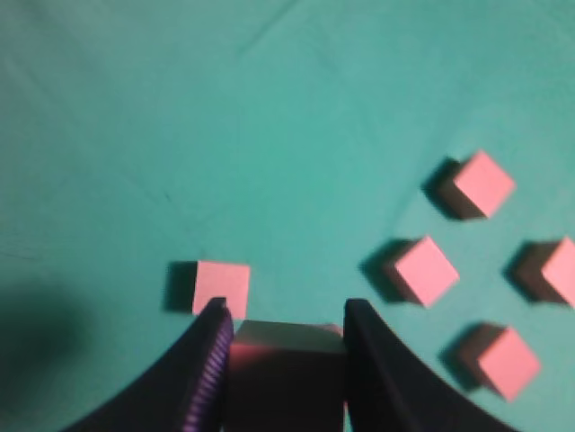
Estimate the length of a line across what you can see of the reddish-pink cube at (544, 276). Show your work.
True size ≈ 3.8 cm
Opposite edges: (544, 243), (544, 300)
Size in the image = 300 − 243 = 57 px
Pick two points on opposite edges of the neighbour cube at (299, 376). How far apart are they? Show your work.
True size ≈ 2.7 cm
Opposite edges: (228, 375), (344, 378)
Size in the image = √((344 − 228)² + (378 − 375)²) = 116 px
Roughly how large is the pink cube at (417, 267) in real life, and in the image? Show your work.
True size ≈ 3.4 cm
Opposite edges: (404, 251), (440, 296)
Size in the image = √((440 − 404)² + (296 − 251)²) = 58 px
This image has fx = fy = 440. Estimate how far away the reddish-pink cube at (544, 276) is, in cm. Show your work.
Distance from the camera = focal length × true size / size in the image = 440 × 3.8 / 57 = 29.3 cm
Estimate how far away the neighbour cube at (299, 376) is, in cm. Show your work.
Distance from the camera = focal length × true size / size in the image = 440 × 2.7 / 116 = 10.2 cm
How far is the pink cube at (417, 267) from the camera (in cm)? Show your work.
Distance from the camera = focal length × true size / size in the image = 440 × 3.4 / 58 = 25.8 cm
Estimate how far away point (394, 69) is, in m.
0.33
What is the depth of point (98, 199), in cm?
28.5
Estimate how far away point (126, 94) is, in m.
0.30
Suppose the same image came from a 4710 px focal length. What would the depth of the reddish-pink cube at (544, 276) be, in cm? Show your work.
Distance from the camera = focal length × true size / size in the image = 4710 × 3.8 / 57 = 314.0 cm
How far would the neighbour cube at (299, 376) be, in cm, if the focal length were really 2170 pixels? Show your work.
Distance from the camera = focal length × true size / size in the image = 2170 × 2.7 / 116 = 50.5 cm
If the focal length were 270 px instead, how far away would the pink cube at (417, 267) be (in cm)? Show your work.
Distance from the camera = focal length × true size / size in the image = 270 × 3.4 / 58 = 15.8 cm
